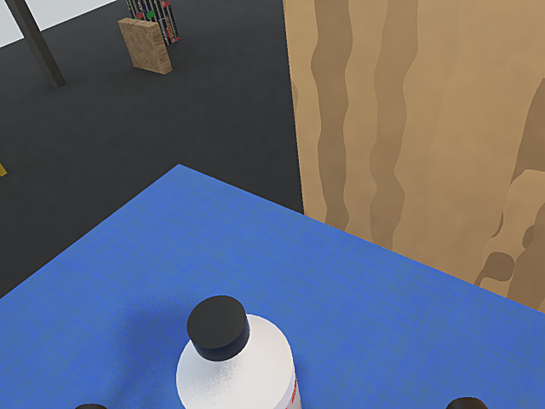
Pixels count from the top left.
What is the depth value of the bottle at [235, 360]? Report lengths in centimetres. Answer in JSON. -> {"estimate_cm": 20.6}
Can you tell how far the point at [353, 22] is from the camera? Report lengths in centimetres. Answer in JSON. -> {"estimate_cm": 61.5}
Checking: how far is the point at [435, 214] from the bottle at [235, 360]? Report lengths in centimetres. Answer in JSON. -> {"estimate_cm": 62.8}
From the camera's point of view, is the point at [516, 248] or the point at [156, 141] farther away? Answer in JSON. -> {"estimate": "point at [156, 141]"}
